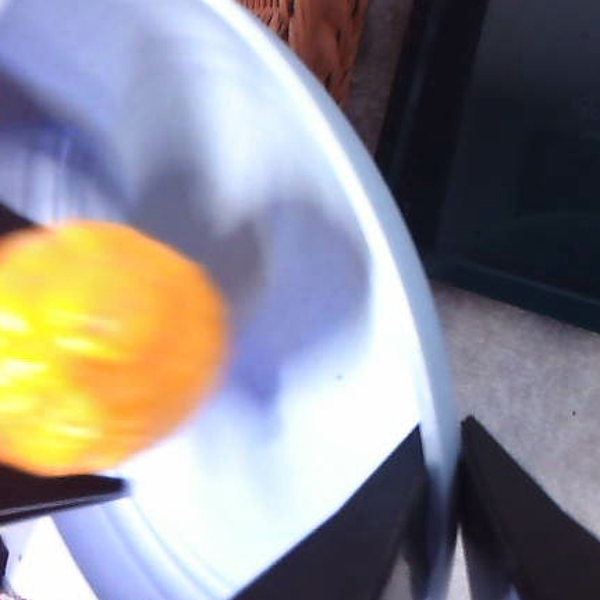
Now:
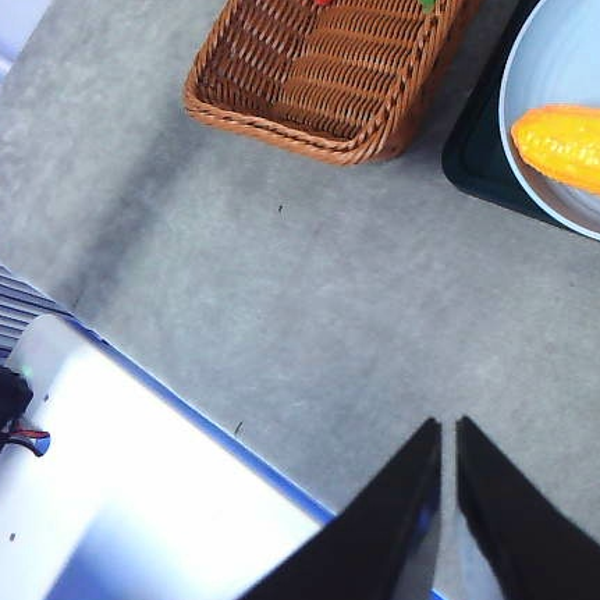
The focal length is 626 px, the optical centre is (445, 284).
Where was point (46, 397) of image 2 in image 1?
[23, 558]
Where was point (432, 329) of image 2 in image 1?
hidden
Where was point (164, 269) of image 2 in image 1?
hidden
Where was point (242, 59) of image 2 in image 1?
hidden
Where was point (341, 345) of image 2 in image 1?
hidden
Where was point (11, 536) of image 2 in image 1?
out of view
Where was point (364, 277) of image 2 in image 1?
hidden
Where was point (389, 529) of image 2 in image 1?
on the gripper
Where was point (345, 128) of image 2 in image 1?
hidden
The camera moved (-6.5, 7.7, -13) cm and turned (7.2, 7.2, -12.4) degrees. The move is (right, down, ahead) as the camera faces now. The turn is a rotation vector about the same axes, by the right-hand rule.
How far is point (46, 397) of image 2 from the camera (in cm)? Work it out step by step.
In image 1: (23, 558)
Lens distortion: small
With the camera's turn undone = (23, 558) rotated by (-7.2, -7.2, 12.4) degrees = (-204, 568)
Parallax in x = -204 - 46 = -250 px
Pixels from centre = -204 - 445 = -649 px
Depth = (focal length * move right - pixels from centre * move ahead) / parallax = (626 * (-6.5) - (-649) * (-13)) / (-250) = (-4069 - 8437) / (-250) = -12506 / (-250) = 50.0 cm
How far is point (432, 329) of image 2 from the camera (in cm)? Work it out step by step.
In image 1: hidden, so can't triangulate
Depth ~ 37.3 cm
